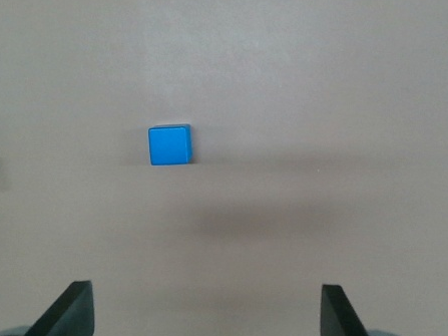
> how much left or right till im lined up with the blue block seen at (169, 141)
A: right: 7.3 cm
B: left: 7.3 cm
B: left: 7.3 cm
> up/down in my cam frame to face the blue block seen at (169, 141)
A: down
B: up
B: up
